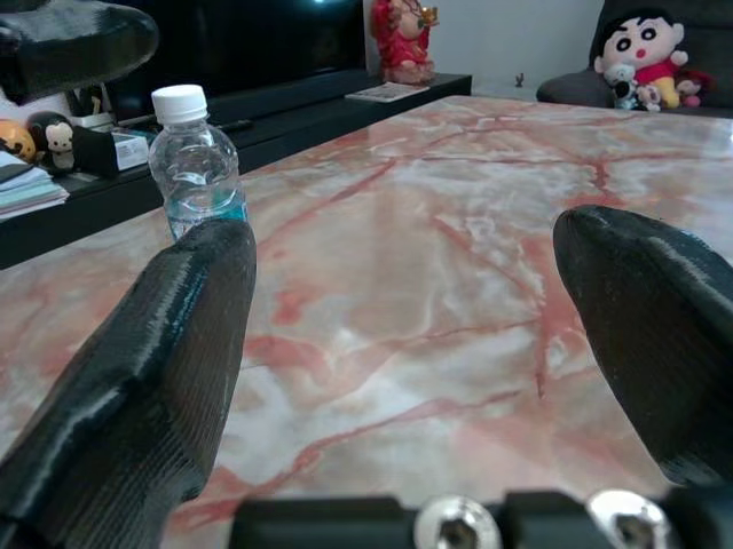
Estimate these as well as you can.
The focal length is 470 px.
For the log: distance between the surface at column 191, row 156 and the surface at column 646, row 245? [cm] Looks like 25 centimetres.
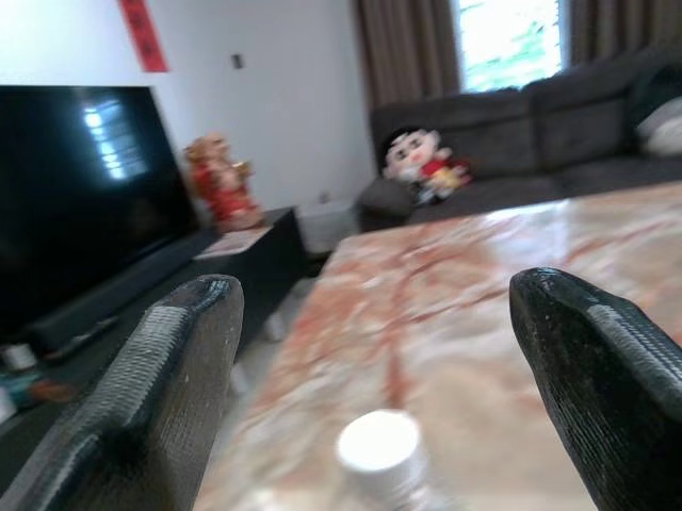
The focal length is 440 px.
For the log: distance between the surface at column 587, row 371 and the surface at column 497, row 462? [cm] Looks like 26 centimetres.
